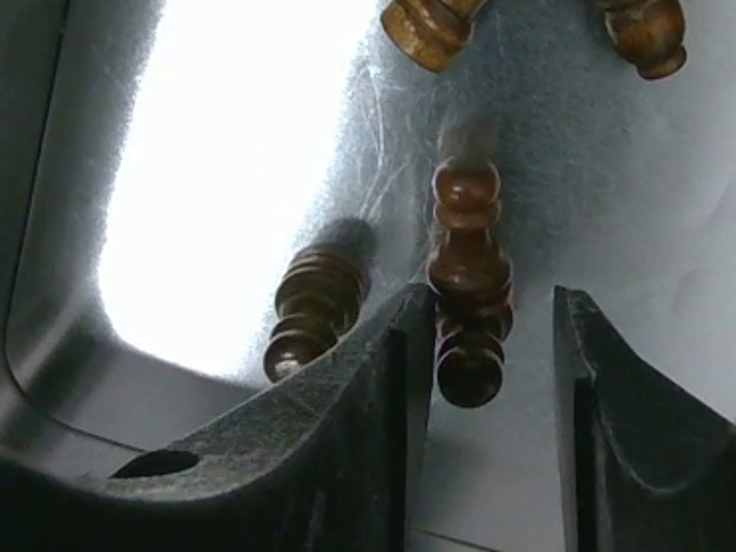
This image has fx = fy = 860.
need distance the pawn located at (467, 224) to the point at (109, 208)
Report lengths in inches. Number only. 2.7
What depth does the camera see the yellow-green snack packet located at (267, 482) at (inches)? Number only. Not visible.
